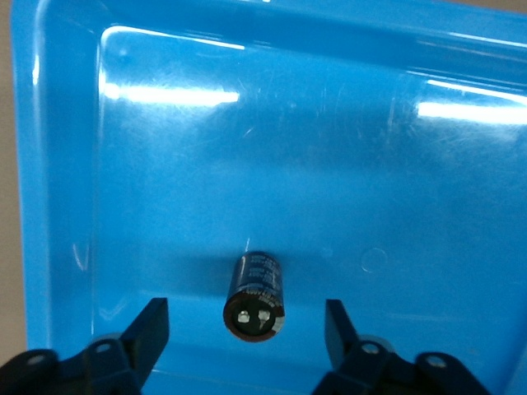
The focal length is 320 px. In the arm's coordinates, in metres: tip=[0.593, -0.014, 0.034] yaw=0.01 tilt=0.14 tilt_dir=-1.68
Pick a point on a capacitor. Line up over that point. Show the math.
Capacitor: pixel (256, 295)
Going straight down, the gripper lands at: (246, 321)
Error right in the image ~ 0.006 m
Error up in the image ~ 0.019 m
Image right, in the arm's axes = (cos(yaw), sin(yaw)) = (cos(0.01), sin(0.01)) = (1.000, 0.010)
Image up, in the arm's axes = (-sin(yaw), cos(yaw)) = (-0.010, 1.000)
Move = error right * image right + error up * image up = 0.006 * (1.000, 0.010) + 0.019 * (-0.010, 1.000) = (0.006, 0.019) m
New position = tip + move = (0.593, -0.014) + (0.006, 0.019) = (0.599, 0.005) m
Distance to move = sqrt(0.006**2 + 0.019**2) = 0.01992 m
Lined up already (within 0.02 m)? 0.01992 < 0.02, so yes
